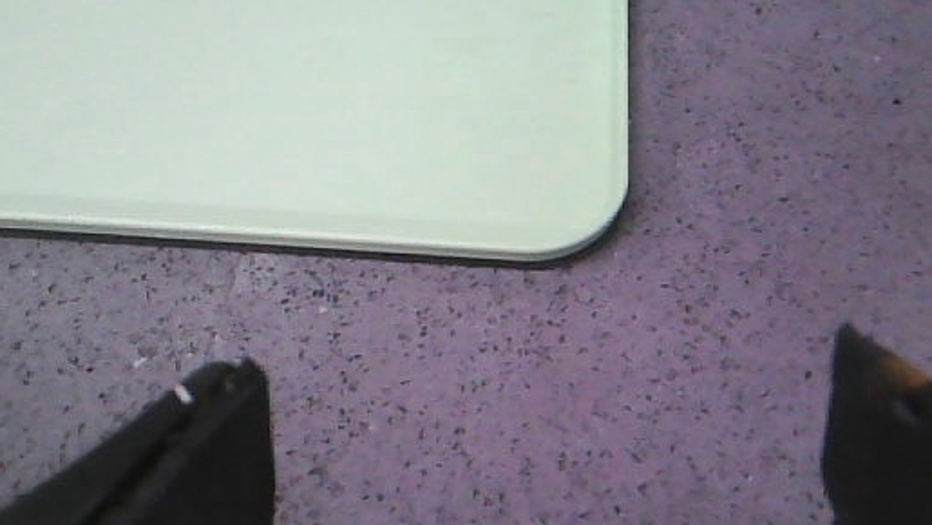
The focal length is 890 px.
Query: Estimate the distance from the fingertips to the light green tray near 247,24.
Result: 29.7 centimeters
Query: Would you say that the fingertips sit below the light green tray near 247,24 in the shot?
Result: yes
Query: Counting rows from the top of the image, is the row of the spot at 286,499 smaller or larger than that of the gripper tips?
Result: larger
